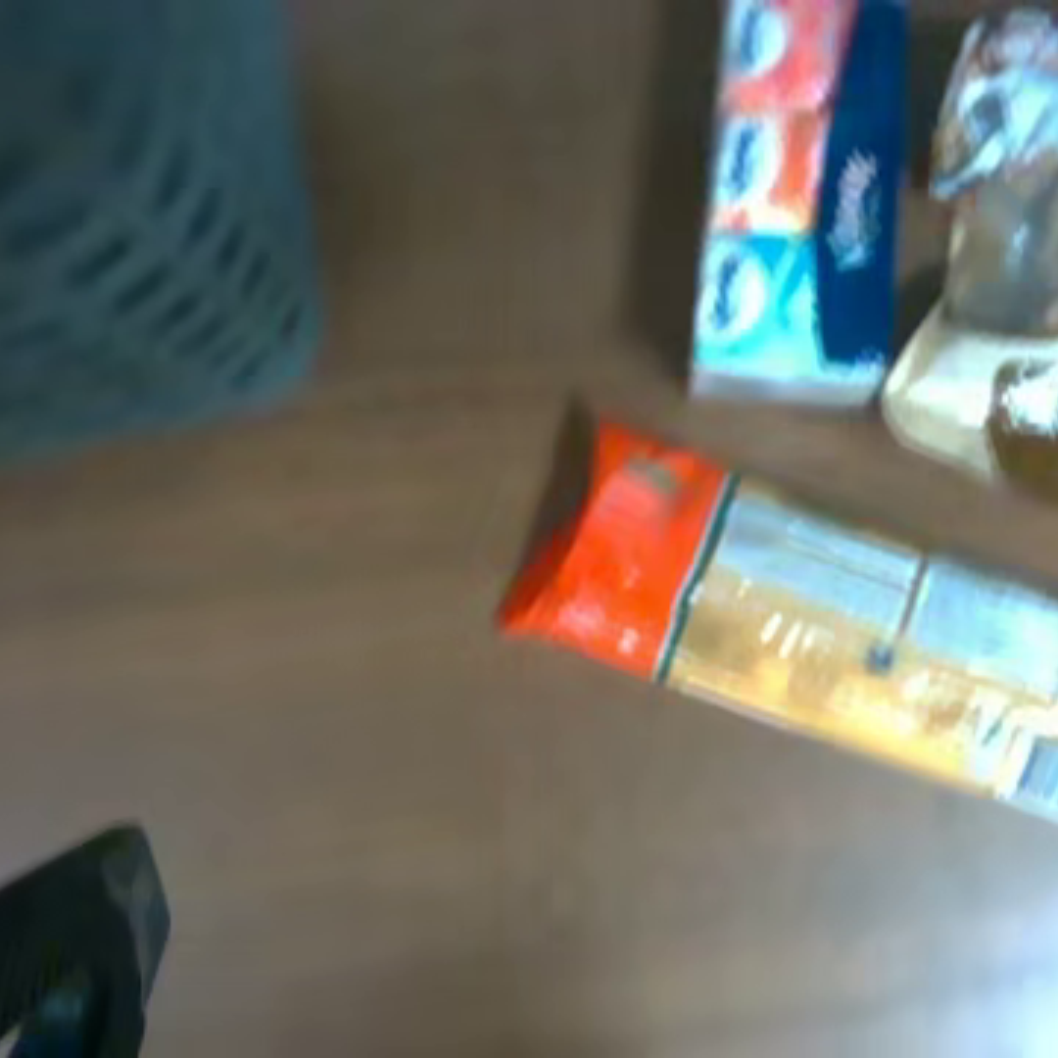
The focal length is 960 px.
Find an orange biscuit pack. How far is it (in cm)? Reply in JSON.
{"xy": [1035, 700], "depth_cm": 35.2}
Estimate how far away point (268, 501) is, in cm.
40.5
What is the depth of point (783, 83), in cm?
37.0
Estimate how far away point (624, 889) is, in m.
0.377
